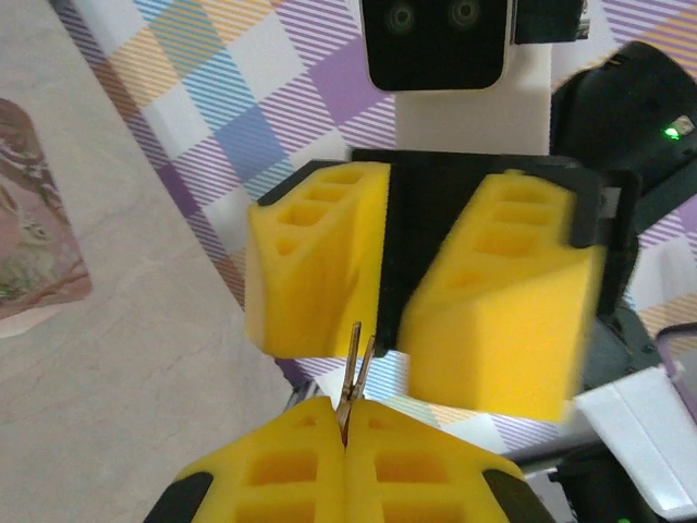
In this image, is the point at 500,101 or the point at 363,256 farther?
the point at 500,101

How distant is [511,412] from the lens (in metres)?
0.069

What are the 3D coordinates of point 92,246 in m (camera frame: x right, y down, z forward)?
(-0.273, -0.018, 0.463)

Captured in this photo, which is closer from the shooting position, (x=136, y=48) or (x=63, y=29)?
(x=63, y=29)

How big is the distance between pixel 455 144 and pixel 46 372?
1.298 feet

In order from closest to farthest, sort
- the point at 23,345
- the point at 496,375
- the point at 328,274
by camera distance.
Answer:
the point at 496,375
the point at 328,274
the point at 23,345

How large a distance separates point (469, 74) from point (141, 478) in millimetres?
446

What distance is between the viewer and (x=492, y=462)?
0.213 feet

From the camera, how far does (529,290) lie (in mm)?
65

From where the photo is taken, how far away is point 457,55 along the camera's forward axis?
0.123 meters

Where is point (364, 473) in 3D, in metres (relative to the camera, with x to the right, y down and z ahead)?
(0.003, 0.031, 0.063)

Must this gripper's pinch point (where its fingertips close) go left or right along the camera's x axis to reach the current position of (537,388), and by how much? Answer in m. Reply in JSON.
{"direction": "right", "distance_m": 0.031}

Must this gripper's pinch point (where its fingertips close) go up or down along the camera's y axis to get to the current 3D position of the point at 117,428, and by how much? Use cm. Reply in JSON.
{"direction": "down", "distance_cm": 12.3}

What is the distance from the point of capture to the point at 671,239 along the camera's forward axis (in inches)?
22.36

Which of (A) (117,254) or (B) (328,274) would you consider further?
(A) (117,254)

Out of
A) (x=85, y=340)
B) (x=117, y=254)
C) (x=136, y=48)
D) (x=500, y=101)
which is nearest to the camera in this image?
(x=500, y=101)

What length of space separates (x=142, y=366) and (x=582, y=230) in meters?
0.474

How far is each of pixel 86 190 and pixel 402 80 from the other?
1.564 feet

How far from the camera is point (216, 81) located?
0.627 metres

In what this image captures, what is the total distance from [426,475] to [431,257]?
0.256 feet

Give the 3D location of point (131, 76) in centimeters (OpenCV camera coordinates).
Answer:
(-32.3, -28.5, 64.9)

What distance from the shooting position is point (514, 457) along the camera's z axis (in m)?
0.725

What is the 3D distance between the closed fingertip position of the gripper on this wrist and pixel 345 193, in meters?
0.053

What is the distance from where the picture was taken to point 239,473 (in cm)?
6.3

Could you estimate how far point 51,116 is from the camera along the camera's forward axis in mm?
489

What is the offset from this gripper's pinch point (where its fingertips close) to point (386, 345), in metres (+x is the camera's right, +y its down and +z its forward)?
(0.013, -0.008, 0.046)

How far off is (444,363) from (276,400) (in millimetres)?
619
